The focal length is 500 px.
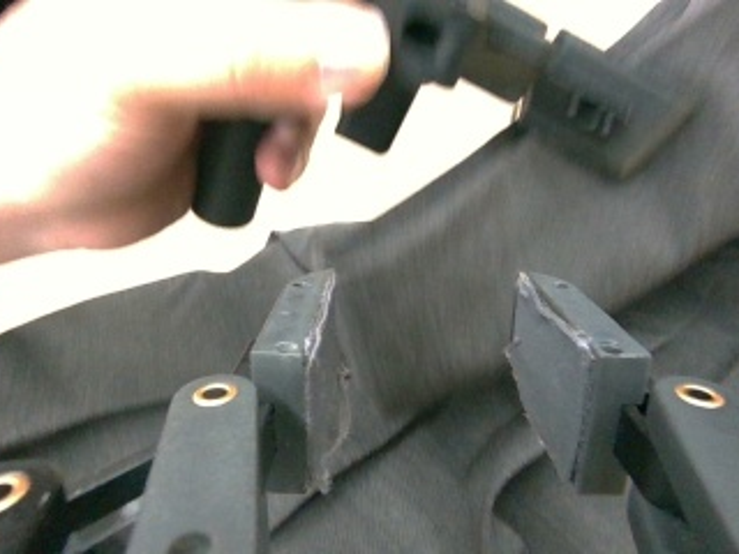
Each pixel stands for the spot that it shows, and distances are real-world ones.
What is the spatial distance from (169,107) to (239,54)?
0.079 feet

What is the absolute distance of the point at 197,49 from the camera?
121 millimetres

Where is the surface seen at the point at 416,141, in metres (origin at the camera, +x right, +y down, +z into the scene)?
(0.033, -0.094, 0.347)

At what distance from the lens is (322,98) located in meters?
0.133

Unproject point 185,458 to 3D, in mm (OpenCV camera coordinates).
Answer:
(-21, 21, 58)

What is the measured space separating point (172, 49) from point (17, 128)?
48 millimetres

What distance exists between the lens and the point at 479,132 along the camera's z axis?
0.340 metres

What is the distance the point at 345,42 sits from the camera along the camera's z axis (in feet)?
0.414

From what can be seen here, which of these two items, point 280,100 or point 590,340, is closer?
point 590,340

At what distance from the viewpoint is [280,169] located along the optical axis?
0.536 feet

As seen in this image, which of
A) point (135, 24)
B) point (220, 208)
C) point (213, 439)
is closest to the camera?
point (213, 439)

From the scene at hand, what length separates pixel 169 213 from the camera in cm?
16.6

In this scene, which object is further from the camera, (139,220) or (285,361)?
(139,220)

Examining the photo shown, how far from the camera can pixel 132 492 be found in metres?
0.067

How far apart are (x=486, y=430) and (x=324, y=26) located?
15.0 centimetres

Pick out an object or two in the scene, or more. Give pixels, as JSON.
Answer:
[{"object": "fabric", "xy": [446, 312]}]

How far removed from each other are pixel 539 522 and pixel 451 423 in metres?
0.045

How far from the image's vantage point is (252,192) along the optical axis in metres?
0.171
